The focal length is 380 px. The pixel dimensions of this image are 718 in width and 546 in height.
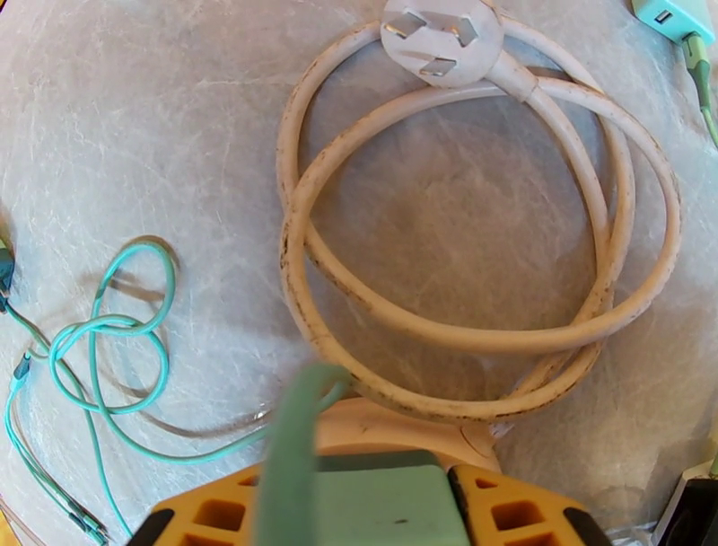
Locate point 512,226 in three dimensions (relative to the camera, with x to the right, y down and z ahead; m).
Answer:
(0.049, -0.020, 0.117)

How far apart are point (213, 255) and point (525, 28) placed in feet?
0.459

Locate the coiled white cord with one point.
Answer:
(467, 269)

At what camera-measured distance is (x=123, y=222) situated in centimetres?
13.3

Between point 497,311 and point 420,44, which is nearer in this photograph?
point 420,44

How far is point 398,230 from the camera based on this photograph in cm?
12.1

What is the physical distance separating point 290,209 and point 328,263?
20 mm

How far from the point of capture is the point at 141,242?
133 mm

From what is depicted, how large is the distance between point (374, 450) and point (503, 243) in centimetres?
7.6

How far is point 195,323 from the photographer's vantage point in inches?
5.35

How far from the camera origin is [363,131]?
0.113 m

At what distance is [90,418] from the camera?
0.154m

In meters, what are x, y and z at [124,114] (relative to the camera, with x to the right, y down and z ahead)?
(-0.105, -0.076, 0.126)

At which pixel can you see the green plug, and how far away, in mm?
(378, 499), 67 mm

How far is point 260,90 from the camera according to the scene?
0.118 metres

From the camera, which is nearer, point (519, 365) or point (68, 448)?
point (519, 365)

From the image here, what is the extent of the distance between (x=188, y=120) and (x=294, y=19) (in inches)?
2.22

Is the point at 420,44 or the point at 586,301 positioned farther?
the point at 586,301

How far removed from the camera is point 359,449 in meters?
0.096
